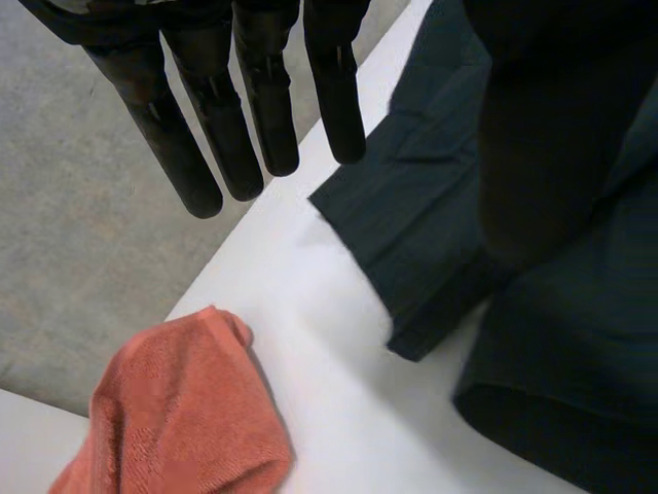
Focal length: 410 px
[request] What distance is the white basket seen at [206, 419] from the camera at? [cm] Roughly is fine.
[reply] I can't find the white basket in this picture.
[request] I want the one farther from the camera, the spot at pixel [47, 429] or the spot at pixel [354, 209].
[reply] the spot at pixel [47, 429]
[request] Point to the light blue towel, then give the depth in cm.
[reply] I can't answer that: there isn't a light blue towel in the photo.
[request] Which is nearer in depth, the orange towel seen at [175, 412] or the spot at pixel [97, 191]?
[reply] the orange towel seen at [175, 412]
